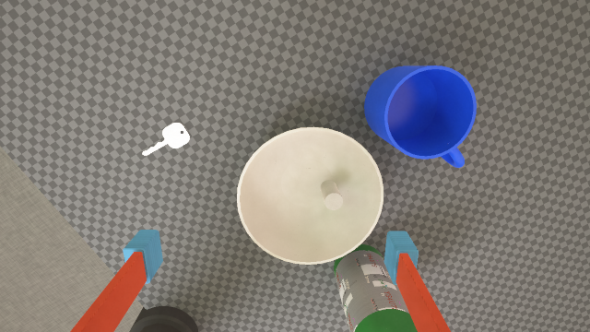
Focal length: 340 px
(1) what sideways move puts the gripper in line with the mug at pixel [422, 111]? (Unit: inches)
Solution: 6.2in to the right
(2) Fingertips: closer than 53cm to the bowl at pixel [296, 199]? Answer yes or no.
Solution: yes
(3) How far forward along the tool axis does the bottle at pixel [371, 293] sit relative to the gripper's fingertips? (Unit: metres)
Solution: 0.144m
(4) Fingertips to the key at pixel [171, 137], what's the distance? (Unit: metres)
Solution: 0.270m
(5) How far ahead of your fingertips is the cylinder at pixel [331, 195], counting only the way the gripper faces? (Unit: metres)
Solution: 0.195m
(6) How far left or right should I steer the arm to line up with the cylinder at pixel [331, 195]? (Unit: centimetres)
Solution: 5.0cm to the right
